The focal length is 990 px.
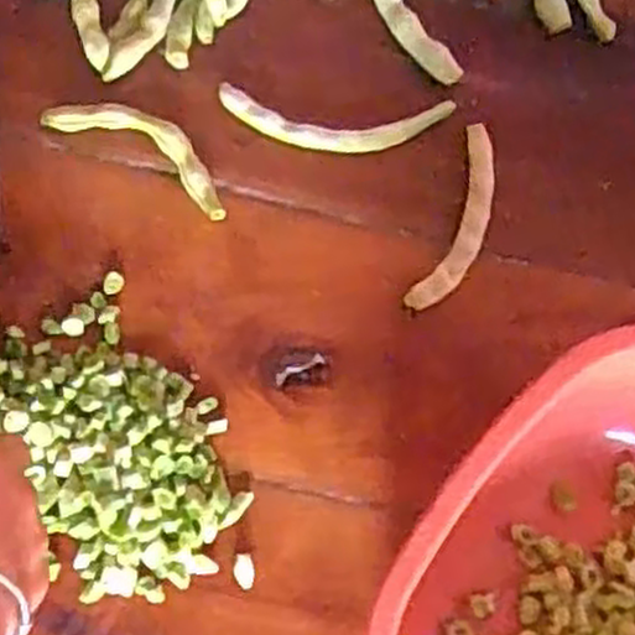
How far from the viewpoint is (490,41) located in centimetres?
62.4

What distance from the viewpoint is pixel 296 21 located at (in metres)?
0.615

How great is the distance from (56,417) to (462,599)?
237 mm

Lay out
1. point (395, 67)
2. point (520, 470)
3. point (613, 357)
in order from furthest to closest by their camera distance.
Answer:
point (395, 67)
point (520, 470)
point (613, 357)

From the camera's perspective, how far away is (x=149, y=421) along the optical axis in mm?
531

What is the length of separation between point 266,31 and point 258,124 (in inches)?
2.81

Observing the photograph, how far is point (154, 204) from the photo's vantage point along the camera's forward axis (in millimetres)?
573

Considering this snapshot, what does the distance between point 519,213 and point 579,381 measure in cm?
13.7

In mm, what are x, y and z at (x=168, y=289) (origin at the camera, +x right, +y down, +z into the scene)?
(-85, -17, 557)

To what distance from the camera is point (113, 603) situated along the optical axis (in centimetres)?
51.7

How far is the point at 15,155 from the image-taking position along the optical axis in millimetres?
562

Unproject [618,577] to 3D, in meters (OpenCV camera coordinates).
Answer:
(0.156, 0.135, 0.549)

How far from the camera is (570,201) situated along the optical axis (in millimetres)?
599

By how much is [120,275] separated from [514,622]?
280 millimetres

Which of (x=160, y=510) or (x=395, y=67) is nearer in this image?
(x=160, y=510)

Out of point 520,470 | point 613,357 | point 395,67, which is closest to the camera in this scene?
point 613,357

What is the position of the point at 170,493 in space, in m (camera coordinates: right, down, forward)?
(-0.079, 0.093, 0.527)

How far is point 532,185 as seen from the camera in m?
0.599

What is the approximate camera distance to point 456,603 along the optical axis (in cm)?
54.4

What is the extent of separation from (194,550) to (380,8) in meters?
0.345

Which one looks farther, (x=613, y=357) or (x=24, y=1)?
(x=24, y=1)

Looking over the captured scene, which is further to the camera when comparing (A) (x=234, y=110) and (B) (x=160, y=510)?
(A) (x=234, y=110)

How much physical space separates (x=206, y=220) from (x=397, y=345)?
131 mm
